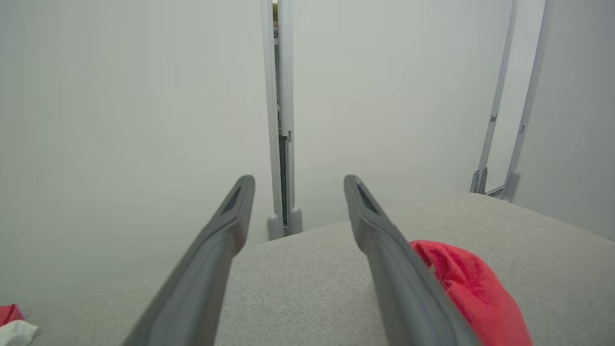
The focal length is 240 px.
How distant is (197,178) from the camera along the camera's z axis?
2.051ft

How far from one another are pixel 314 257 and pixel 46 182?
1.969 feet

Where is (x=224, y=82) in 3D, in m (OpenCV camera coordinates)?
(-0.205, -0.214, 0.591)

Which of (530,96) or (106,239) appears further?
(530,96)

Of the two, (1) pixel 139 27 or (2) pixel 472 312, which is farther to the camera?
(1) pixel 139 27

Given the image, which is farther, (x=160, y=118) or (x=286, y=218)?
(x=286, y=218)

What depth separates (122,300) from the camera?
31.2 centimetres

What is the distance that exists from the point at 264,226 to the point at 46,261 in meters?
0.536

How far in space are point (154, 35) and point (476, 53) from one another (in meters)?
1.142

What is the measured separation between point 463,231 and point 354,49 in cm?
58.2

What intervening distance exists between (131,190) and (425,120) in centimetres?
100.5

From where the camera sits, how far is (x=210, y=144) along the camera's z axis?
2.023 ft

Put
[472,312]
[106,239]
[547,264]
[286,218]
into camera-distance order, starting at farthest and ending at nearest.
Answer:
[286,218] → [106,239] → [547,264] → [472,312]

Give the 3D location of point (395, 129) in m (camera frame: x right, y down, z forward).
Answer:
(0.336, -0.138, 0.880)

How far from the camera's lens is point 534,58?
989 mm

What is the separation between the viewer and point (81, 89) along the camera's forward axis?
47.2 centimetres

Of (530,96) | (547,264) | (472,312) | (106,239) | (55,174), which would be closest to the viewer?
(472,312)

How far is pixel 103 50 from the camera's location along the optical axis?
18.53 inches

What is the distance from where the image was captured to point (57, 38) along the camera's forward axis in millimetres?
431

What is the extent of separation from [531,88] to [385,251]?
1431 mm

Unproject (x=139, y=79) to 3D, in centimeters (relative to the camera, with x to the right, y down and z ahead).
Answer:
(-37.1, -19.6, 51.3)

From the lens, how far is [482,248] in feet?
1.262

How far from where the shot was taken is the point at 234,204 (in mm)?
87
